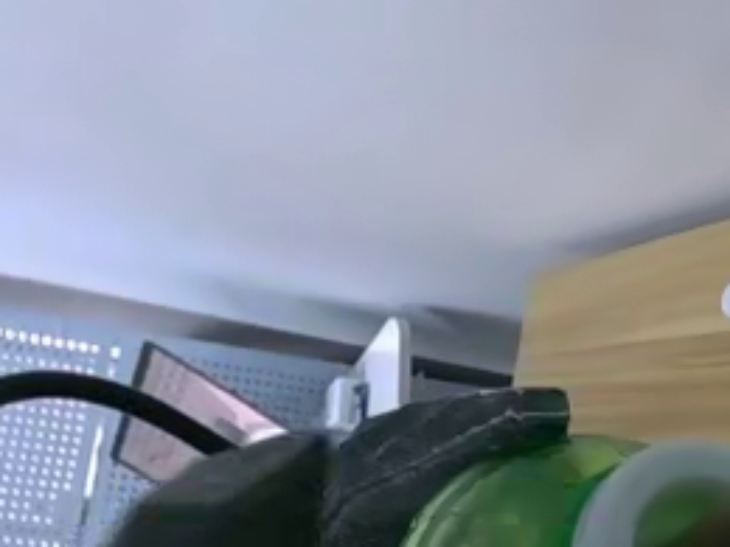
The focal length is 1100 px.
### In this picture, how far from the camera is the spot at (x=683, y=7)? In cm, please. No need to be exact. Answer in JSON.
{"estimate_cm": 35}

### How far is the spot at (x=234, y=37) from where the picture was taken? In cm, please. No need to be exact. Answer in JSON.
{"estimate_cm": 45}

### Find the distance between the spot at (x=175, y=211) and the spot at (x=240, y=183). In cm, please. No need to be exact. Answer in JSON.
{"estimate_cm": 13}

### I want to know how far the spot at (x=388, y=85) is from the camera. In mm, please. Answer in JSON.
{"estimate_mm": 473}

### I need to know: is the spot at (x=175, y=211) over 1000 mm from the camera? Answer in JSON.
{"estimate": false}

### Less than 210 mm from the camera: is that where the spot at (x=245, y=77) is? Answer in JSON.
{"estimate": false}

